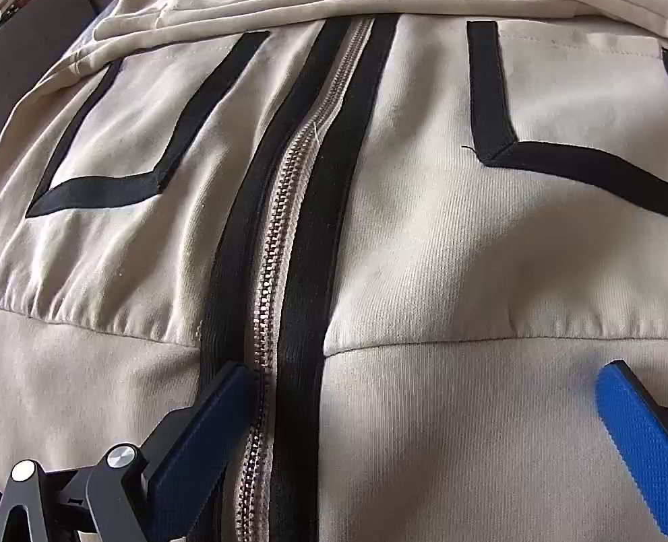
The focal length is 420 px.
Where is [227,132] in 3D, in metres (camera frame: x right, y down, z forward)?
(-0.044, -0.054, 0.156)

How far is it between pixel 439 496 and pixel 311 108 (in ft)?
0.48

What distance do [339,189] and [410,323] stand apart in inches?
2.06

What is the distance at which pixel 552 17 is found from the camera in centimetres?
17.0

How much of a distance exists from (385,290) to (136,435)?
0.290ft

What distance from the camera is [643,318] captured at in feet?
0.31

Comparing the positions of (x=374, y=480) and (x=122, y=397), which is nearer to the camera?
(x=374, y=480)

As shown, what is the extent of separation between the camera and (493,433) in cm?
9.2

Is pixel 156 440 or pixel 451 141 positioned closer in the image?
pixel 156 440

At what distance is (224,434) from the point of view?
0.309 feet

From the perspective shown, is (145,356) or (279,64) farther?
(279,64)

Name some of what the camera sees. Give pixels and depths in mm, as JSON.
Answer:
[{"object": "cream zip jacket", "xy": [416, 230], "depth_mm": 114}]

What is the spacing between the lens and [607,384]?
0.281 feet

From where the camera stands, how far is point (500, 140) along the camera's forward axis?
12.6 cm

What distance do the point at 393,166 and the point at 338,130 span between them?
0.03 metres

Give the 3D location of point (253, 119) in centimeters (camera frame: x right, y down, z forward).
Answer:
(-3.6, -6.1, 16.2)

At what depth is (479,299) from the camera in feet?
0.33

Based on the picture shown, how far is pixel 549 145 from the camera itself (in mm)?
119
